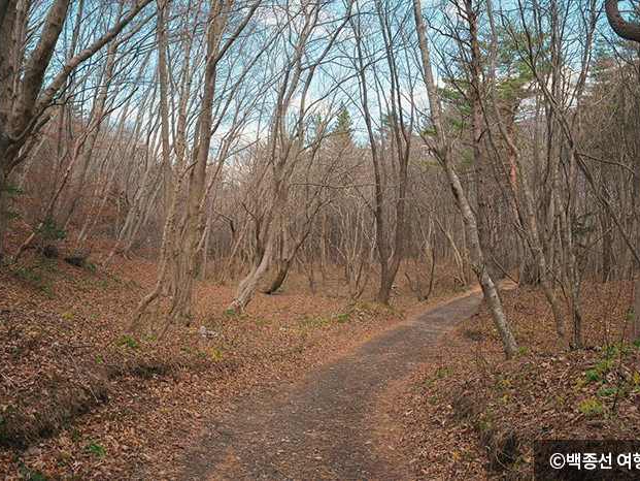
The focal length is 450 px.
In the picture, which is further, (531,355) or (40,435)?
(531,355)

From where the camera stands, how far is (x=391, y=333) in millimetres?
14030

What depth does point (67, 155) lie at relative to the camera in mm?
17961

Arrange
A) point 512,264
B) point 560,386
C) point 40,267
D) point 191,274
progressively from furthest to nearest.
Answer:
point 512,264 > point 40,267 > point 191,274 > point 560,386

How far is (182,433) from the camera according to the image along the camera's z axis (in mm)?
5753

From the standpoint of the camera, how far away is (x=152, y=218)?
112 ft

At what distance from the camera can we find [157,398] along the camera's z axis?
6.36 metres

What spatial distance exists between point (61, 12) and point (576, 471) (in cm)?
655

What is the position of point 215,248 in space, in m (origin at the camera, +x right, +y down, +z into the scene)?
(-7.49, 0.56, 32.82)

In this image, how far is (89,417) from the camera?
5.17 m

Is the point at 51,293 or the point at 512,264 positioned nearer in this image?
the point at 51,293

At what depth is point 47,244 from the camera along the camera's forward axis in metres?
15.5

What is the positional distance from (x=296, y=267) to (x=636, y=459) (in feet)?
107

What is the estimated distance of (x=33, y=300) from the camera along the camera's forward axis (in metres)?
12.0

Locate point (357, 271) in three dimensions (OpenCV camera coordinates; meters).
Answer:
(2.60, 2.19, 31.25)

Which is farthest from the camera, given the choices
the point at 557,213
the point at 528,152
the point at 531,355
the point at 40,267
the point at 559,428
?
the point at 528,152

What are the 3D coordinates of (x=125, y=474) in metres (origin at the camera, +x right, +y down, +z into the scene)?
(-1.92, 2.30, 4.51)

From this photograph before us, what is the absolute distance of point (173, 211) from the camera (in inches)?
376

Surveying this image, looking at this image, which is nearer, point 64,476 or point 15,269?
point 64,476

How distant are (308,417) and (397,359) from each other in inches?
178

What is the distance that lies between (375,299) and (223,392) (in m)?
12.4

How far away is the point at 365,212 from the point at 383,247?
36.8 feet

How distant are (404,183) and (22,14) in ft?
41.5
